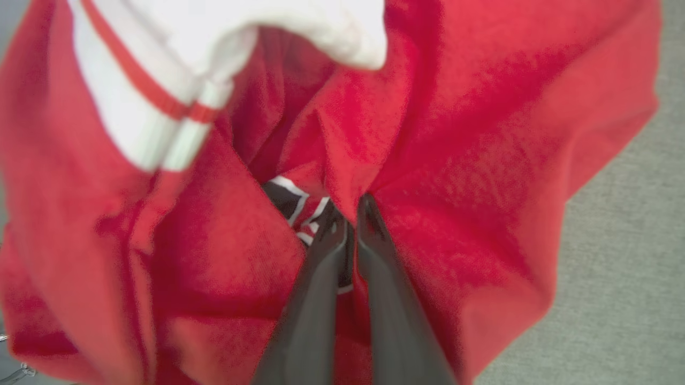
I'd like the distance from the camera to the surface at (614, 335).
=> 8.8 cm
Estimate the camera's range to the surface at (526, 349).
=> 9.3 cm
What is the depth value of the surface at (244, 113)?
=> 9.3 cm
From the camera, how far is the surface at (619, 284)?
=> 8.4 cm
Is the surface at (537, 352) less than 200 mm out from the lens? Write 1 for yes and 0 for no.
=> 1
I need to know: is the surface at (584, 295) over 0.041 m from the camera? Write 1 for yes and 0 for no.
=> 1
